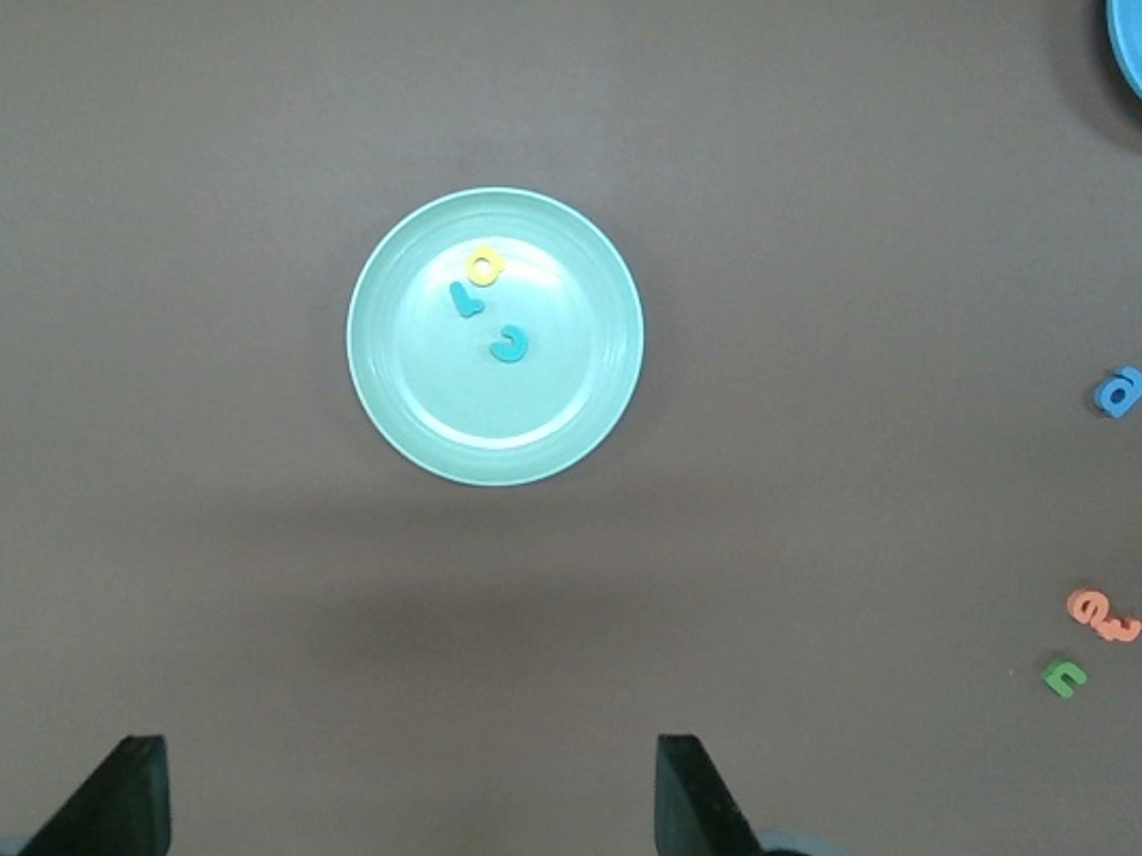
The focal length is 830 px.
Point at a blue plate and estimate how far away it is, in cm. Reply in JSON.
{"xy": [495, 326], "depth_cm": 56.5}
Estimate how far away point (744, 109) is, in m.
0.550
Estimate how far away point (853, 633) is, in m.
0.603
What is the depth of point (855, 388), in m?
0.578
